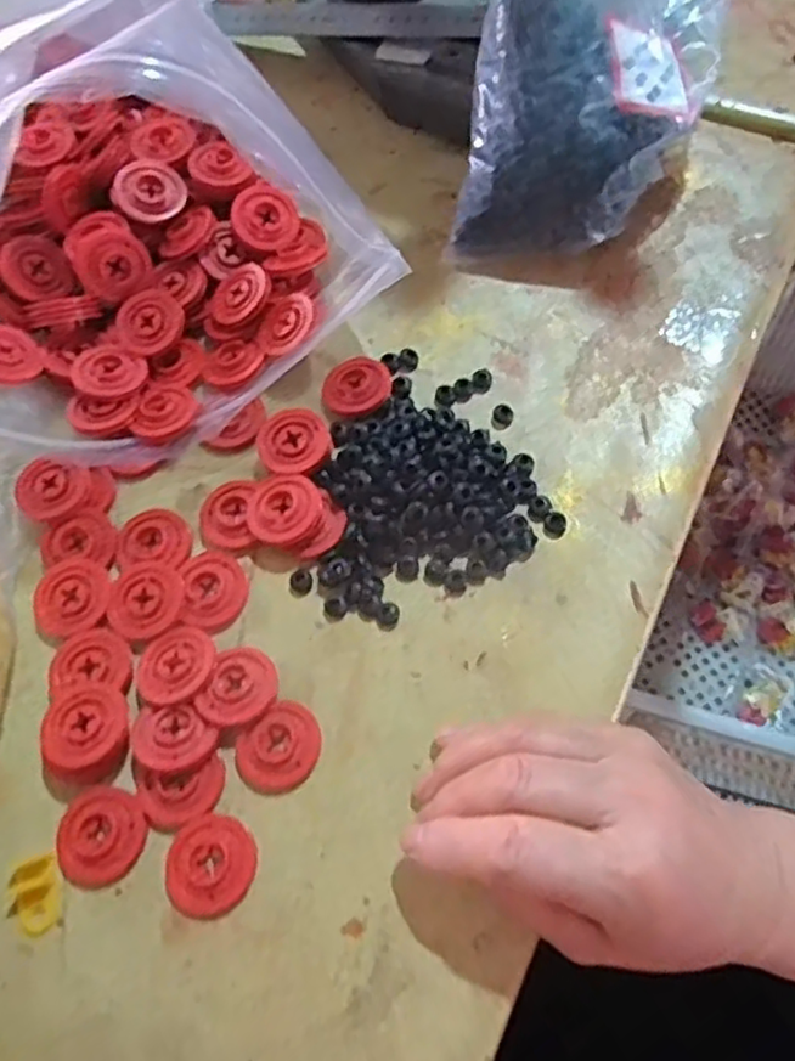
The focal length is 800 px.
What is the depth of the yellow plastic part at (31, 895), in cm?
29.5
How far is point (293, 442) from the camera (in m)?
0.36
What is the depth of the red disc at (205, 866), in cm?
29.5
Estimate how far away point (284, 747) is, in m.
0.31
